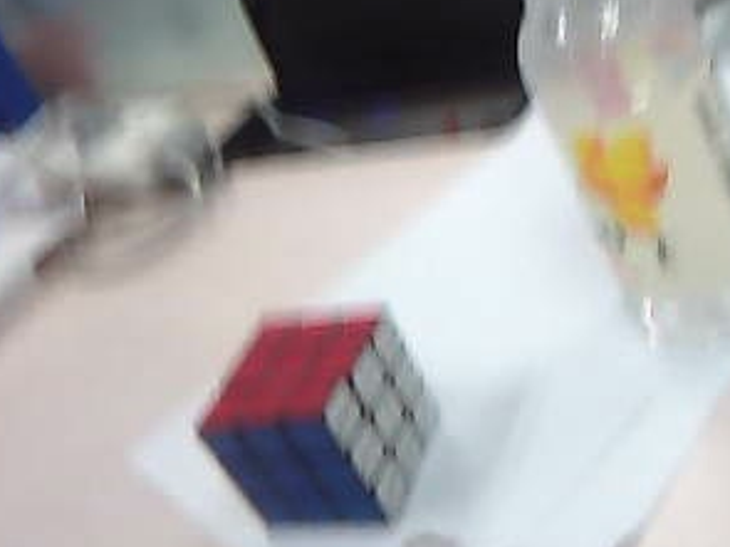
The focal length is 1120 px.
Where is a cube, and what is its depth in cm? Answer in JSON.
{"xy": [317, 424], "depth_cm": 38.2}
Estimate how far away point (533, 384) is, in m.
0.444
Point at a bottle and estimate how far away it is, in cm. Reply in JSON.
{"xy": [614, 60], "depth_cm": 36.7}
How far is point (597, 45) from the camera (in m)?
0.368
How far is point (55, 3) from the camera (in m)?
0.960
